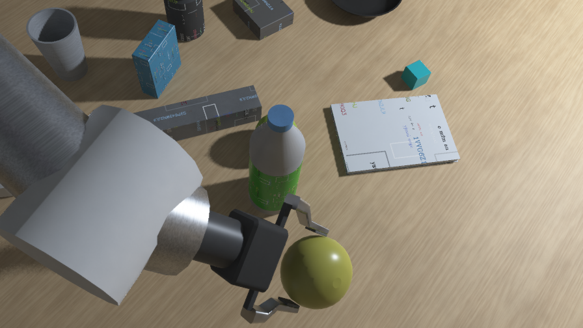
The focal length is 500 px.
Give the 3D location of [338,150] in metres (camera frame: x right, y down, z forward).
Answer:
(0.075, -0.022, 0.800)

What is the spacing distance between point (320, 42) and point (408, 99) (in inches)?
7.52

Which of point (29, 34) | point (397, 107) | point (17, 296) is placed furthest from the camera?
point (397, 107)

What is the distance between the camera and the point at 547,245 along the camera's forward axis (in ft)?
2.465

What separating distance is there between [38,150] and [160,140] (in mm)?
84

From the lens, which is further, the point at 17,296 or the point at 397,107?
the point at 397,107

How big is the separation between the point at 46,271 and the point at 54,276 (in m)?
0.013

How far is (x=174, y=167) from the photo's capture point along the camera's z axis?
1.248ft

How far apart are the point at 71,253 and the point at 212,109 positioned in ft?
1.516

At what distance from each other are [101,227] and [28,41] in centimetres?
64.7

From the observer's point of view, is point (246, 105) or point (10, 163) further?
point (246, 105)

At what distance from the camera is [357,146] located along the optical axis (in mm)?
793

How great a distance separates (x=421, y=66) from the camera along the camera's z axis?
85.4cm

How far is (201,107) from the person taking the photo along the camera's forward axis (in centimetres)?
76.8

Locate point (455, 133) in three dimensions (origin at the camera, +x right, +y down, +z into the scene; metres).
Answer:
(0.271, -0.050, 0.833)

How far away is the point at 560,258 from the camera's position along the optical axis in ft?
2.440

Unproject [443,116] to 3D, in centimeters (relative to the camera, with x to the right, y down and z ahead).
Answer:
(25.2, -7.8, 83.4)

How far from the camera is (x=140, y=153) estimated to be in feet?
1.199

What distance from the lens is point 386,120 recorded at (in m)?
0.821

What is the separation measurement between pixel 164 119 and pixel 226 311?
0.294m

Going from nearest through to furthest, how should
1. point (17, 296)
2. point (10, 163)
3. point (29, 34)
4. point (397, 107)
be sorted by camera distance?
point (10, 163), point (17, 296), point (29, 34), point (397, 107)

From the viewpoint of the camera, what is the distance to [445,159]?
79.5 cm

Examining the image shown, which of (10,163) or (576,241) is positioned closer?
(10,163)
